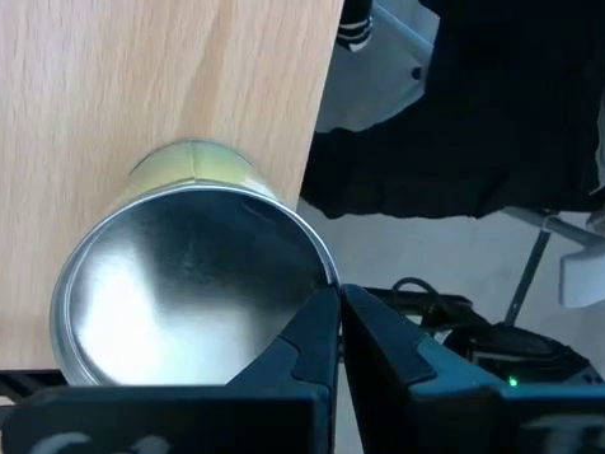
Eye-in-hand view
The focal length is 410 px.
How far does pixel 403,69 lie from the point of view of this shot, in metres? about 1.179m
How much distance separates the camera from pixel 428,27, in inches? about 45.2in
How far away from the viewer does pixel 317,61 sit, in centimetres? about 19.0cm
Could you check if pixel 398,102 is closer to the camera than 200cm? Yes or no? yes
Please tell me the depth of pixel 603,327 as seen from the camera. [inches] about 78.6in
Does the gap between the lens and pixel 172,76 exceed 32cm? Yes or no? no
